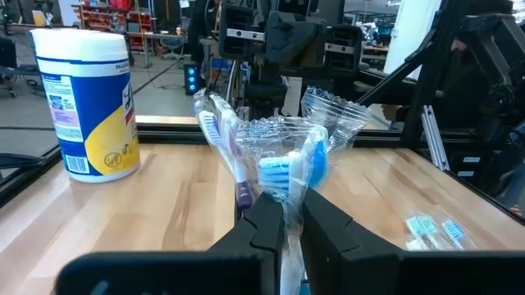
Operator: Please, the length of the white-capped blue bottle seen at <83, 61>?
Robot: 0.215 meters
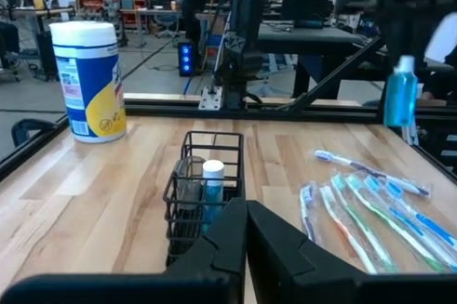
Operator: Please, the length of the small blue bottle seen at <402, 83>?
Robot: 0.093 meters
